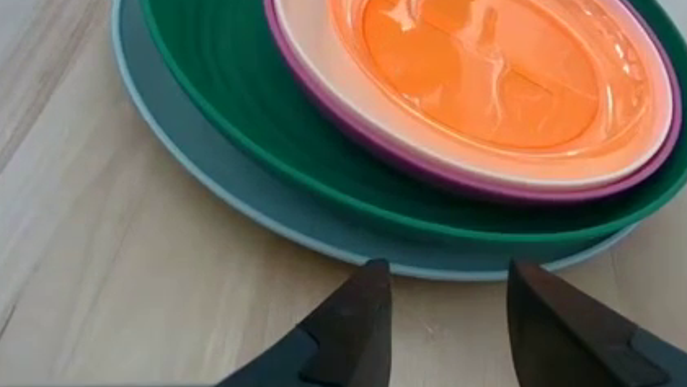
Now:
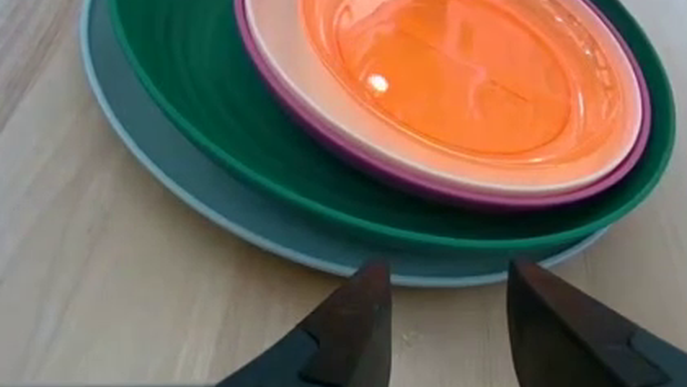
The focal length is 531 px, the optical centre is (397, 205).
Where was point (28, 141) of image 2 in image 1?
[61, 131]
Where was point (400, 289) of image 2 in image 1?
[422, 283]
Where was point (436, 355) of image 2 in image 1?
[461, 349]
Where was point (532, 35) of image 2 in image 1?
[560, 28]
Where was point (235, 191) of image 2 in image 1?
[263, 183]
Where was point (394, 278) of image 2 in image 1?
[418, 271]
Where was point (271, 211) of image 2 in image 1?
[299, 203]
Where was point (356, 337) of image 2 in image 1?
on the gripper
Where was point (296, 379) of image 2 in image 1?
on the gripper
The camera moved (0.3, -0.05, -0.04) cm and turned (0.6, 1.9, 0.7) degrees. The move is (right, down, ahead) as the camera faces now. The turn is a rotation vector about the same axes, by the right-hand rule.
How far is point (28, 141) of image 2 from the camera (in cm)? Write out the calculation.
Same point in image 1: (61, 131)
Lens distortion: small
With the camera's turn undone = (61, 131) rotated by (-0.6, -1.9, -0.7) degrees = (35, 139)
Disparity in x = 35 - 28 = 7 px, too small to triangulate
Depth ≈ 18.6 cm
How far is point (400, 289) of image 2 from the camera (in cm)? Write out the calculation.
Same point in image 1: (422, 283)
Lens distortion: small
With the camera's turn undone = (422, 283) rotated by (-0.6, -1.9, -0.7) degrees = (405, 288)
Disparity in x = 405 - 400 = 5 px, too small to triangulate
Depth ≈ 19.2 cm
